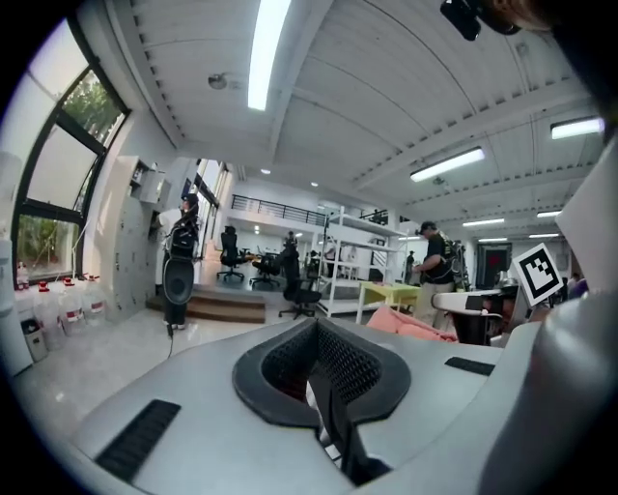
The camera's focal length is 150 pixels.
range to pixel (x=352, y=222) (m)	2.9
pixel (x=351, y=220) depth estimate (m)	2.8
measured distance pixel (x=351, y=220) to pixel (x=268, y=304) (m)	2.2
